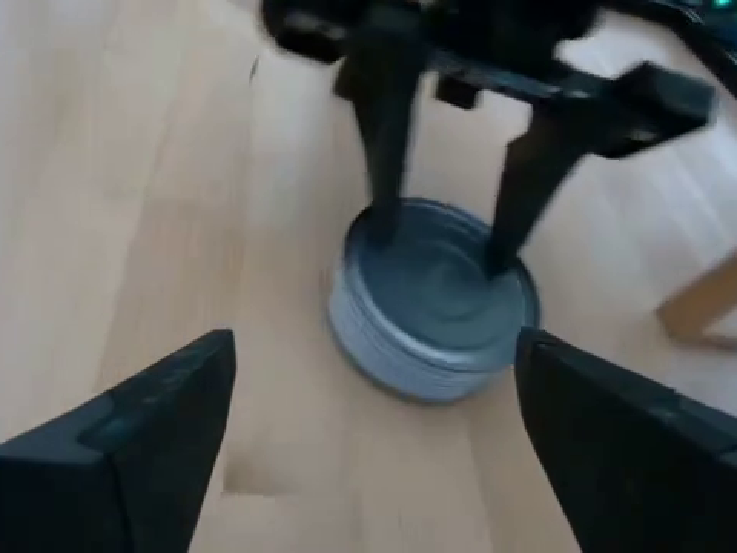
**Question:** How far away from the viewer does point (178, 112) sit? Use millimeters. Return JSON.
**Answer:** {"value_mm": 282}

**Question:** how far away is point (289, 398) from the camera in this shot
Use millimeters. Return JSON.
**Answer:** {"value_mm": 194}

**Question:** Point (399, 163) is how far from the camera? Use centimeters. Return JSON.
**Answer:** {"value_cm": 21.1}

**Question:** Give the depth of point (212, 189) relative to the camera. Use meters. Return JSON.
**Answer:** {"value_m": 0.252}

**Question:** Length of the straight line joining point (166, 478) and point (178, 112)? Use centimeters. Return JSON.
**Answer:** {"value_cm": 25.7}

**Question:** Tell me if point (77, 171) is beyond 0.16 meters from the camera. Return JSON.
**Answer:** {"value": true}

